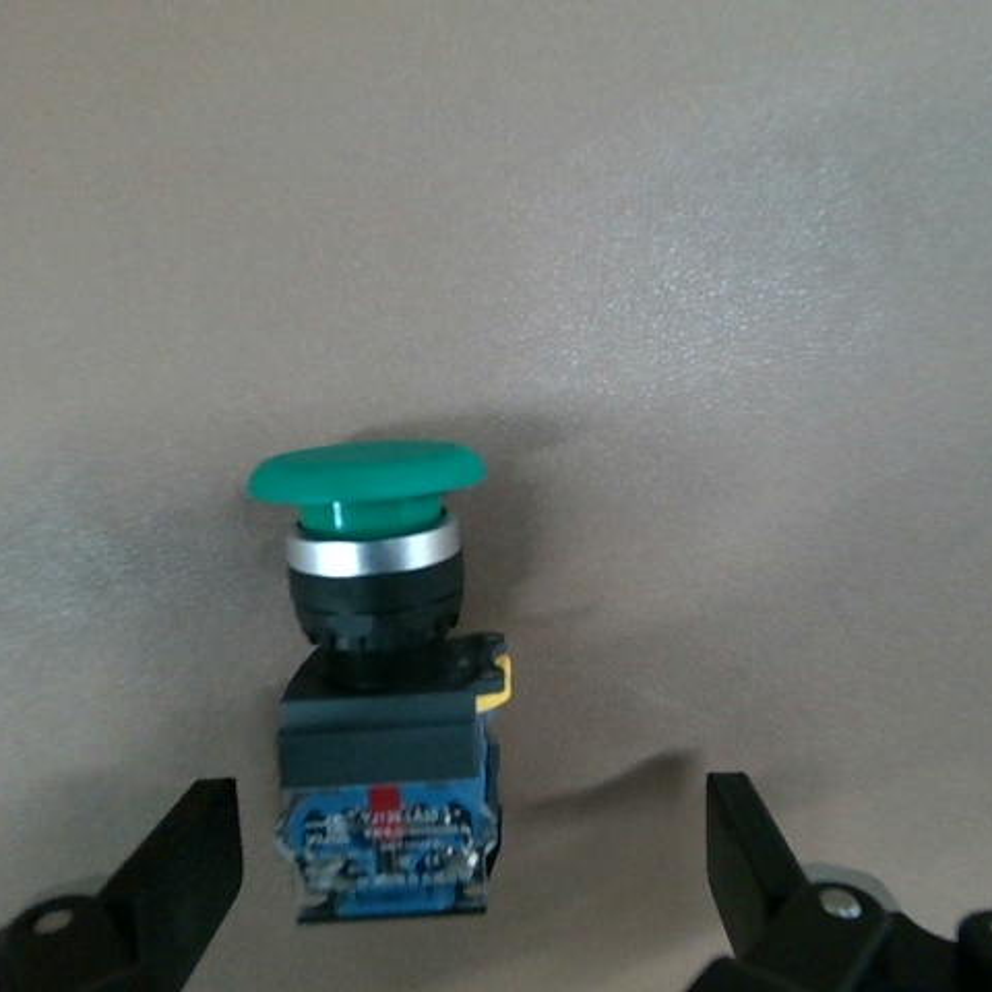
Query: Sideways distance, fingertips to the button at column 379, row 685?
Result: It comes to 1.4 centimeters left.
